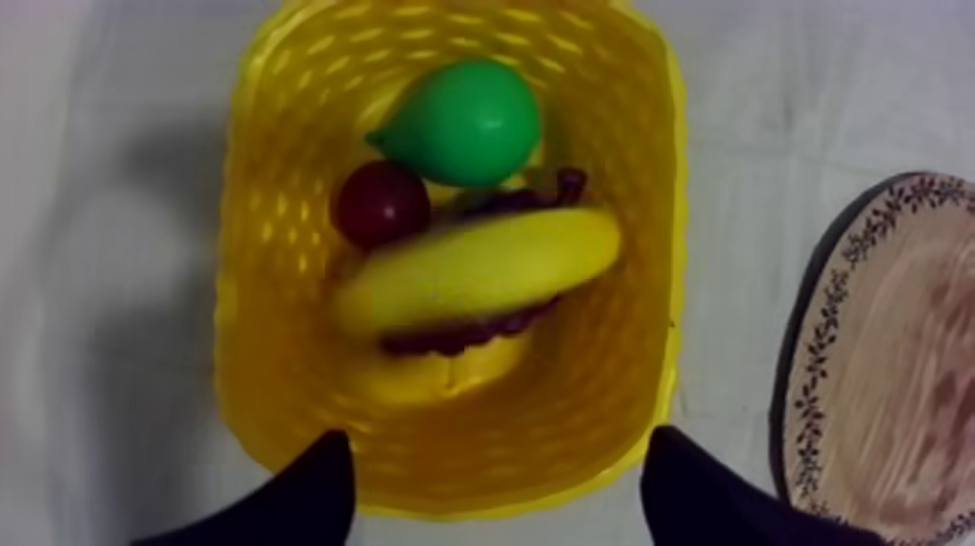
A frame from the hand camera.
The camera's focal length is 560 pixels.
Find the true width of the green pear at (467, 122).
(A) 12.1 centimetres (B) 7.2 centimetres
B
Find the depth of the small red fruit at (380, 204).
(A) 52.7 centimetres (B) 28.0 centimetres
B
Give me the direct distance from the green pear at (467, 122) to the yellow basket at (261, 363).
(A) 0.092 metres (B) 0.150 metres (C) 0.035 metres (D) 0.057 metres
B
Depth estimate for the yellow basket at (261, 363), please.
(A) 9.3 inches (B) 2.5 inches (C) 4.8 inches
A
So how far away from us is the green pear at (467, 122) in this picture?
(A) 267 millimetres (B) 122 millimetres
A
